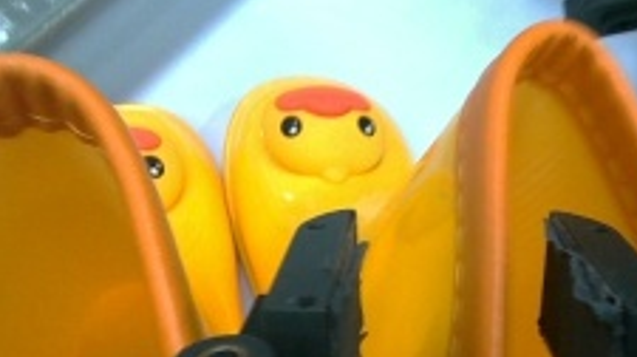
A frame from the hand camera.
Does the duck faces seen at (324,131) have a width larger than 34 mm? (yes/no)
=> Yes
